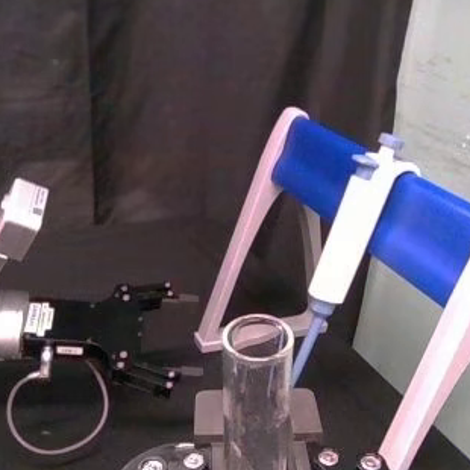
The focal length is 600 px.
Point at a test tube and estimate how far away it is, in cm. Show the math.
Pixel: (256, 375)
Edges: (223, 423), (291, 423)
Span in pixels = 291 - 223 = 68 px
Real span ~ 1.6 cm
Depth = focal length * real span / span in pixels = 600 * 1.6 / 68 = 14.1 cm
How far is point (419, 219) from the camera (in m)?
0.430
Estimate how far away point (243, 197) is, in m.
1.005
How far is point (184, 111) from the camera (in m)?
0.931
